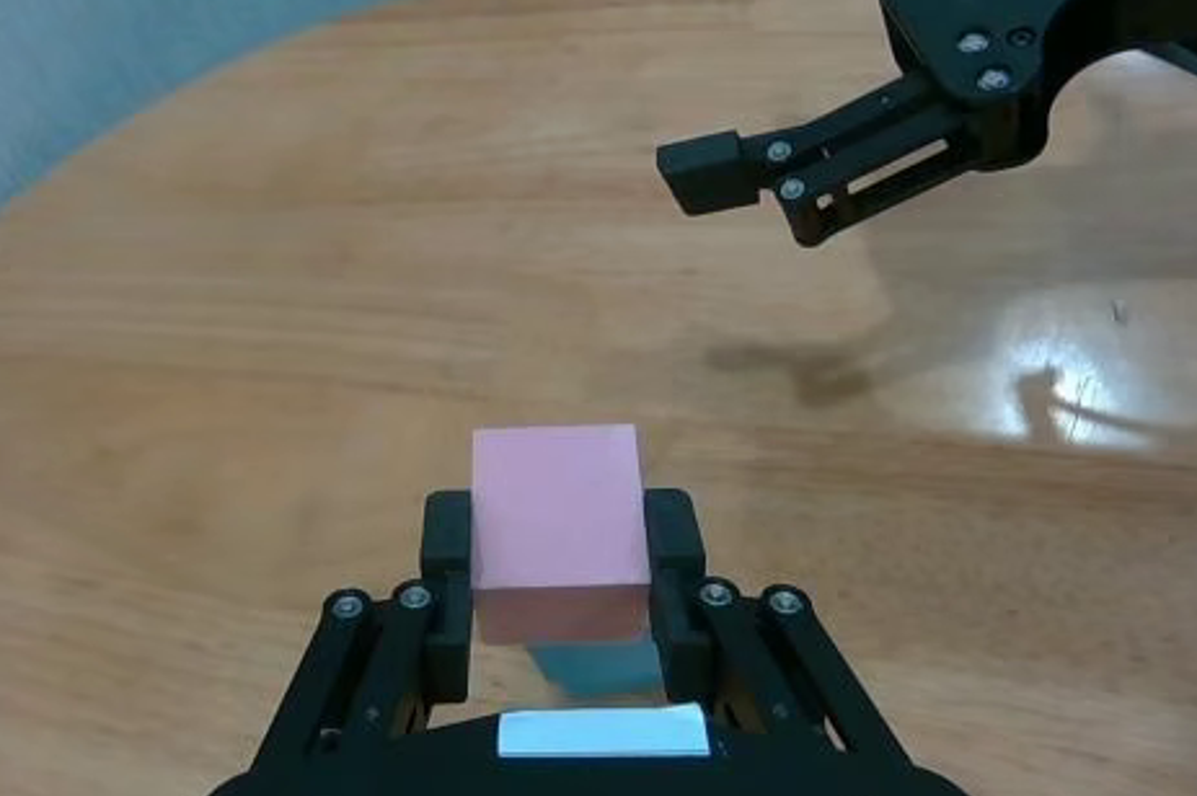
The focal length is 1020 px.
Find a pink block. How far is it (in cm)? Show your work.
Position in the image: (562, 559)
Edges: (557, 426), (562, 638)
Span in the image = sqrt((562 - 557)^2 + (638 - 426)^2) = 212 px
Real span: about 3.8 cm
Depth = focal length * real span / span in the image = 1020 * 3.8 / 212 = 18.3 cm
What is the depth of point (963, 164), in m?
0.202
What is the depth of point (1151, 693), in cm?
23.1
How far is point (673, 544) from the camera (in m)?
0.164
